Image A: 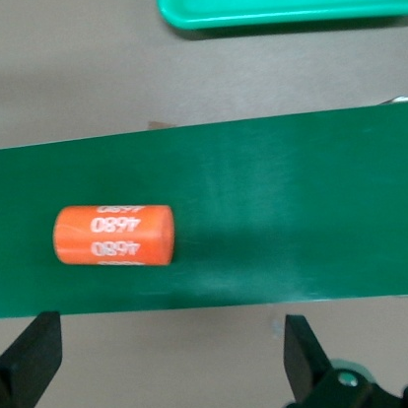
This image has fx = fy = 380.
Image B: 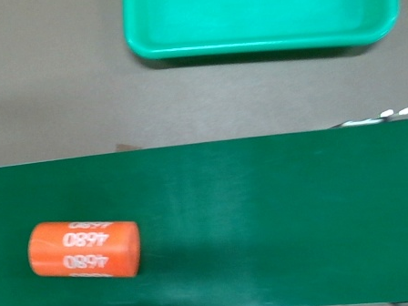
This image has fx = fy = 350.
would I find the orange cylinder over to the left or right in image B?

Left.

